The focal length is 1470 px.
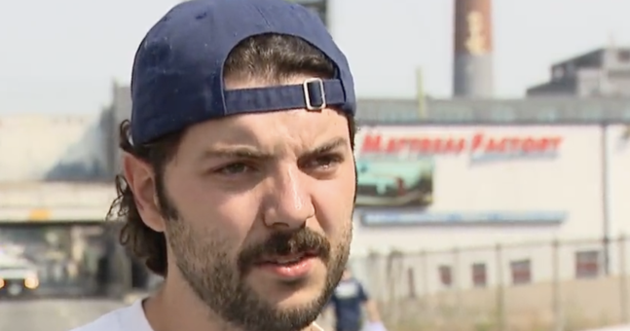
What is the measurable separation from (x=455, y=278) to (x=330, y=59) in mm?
34326

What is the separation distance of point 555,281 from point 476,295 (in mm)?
14797

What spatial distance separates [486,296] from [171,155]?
3755 centimetres

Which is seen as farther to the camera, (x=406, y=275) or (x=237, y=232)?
(x=406, y=275)

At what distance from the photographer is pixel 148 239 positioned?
249cm

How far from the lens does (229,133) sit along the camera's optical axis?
2109 millimetres

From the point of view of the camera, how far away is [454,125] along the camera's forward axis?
167ft

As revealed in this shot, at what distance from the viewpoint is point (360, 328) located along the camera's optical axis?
18.6 m

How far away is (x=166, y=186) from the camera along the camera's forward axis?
222 centimetres

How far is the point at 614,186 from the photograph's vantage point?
51.4m

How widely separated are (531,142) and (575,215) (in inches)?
121

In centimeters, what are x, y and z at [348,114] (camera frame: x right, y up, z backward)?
(5, 8, -226)

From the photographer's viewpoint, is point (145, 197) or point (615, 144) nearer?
point (145, 197)

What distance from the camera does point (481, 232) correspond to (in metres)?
51.4

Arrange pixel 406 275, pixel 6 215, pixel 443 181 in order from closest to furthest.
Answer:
pixel 406 275
pixel 443 181
pixel 6 215

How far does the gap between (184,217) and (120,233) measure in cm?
54

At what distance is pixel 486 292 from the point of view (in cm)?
3968

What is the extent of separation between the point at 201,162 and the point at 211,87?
0.37 ft

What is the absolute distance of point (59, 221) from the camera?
70701mm

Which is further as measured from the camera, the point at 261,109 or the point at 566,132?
the point at 566,132

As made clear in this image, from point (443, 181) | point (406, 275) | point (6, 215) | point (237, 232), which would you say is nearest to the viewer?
point (237, 232)

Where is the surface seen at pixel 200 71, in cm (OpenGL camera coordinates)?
(-17, 14, -212)

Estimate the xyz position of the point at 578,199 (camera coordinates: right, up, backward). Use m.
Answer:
(9.21, -1.17, -51.52)
